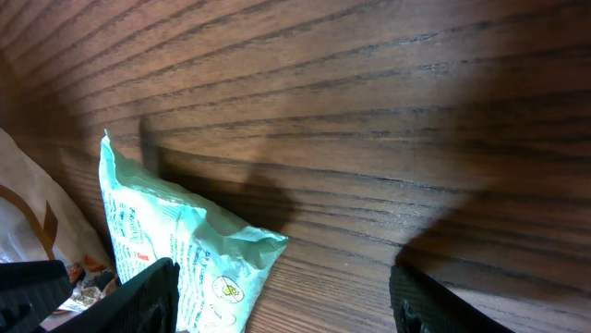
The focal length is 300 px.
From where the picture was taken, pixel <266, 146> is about 9.9 cm away.
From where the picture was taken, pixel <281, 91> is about 8.7 cm away.
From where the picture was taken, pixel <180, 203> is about 10.5 cm away.
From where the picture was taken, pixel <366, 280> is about 10.5 cm away.
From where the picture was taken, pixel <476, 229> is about 7.7 cm away.
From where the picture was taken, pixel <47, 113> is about 16.4 cm away.
